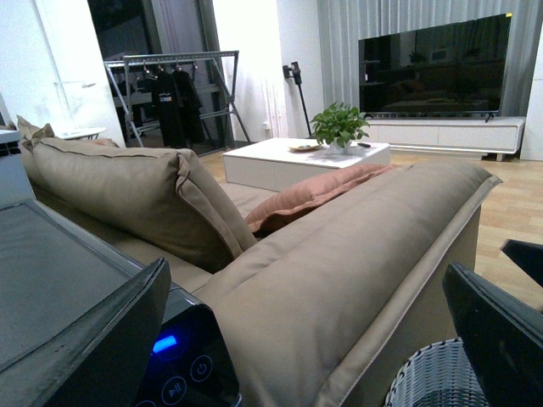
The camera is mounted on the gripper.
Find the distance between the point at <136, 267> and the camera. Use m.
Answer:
0.304 m
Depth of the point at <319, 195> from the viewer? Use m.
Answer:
0.887 m
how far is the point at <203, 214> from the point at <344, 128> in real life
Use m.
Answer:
1.664 m
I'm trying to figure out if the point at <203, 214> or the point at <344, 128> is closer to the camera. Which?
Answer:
the point at <203, 214>
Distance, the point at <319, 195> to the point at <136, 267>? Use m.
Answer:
0.639 m
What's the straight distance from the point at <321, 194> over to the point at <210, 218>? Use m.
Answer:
0.376 m
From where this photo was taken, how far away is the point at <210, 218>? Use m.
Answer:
0.607 m
